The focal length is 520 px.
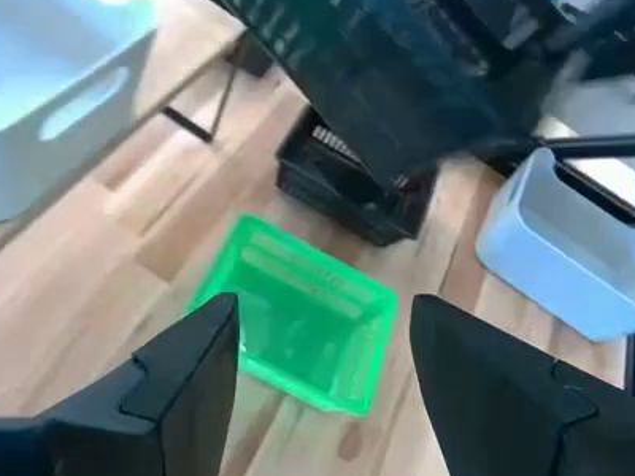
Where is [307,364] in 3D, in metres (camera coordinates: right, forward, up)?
(-0.010, 0.443, -0.108)

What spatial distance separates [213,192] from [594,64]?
0.366m

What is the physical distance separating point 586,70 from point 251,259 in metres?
0.319

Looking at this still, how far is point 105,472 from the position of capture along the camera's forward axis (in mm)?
42

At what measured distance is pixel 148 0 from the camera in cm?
26.7

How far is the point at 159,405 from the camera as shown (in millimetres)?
60

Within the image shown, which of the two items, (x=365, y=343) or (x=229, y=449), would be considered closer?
(x=229, y=449)

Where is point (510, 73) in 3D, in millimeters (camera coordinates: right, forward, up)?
(78, 212, 67)

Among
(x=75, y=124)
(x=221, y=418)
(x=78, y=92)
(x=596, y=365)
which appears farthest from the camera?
(x=596, y=365)

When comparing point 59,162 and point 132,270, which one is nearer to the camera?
point 59,162

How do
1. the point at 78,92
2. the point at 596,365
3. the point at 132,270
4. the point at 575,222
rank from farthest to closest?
the point at 575,222 → the point at 596,365 → the point at 132,270 → the point at 78,92

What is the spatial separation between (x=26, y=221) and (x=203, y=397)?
24.2 cm

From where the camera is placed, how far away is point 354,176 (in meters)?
0.532

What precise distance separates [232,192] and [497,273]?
0.305 metres

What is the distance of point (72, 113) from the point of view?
0.241m

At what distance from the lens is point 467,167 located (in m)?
0.664

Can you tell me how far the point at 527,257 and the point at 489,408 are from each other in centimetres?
50.3

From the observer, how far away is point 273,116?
1.903ft

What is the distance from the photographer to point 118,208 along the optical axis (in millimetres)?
450

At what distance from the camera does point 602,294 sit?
53.2 centimetres

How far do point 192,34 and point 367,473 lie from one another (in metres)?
0.370

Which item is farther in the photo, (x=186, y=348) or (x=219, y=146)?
(x=219, y=146)

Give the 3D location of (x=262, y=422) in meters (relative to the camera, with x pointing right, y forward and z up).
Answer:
(-0.044, 0.407, -0.146)
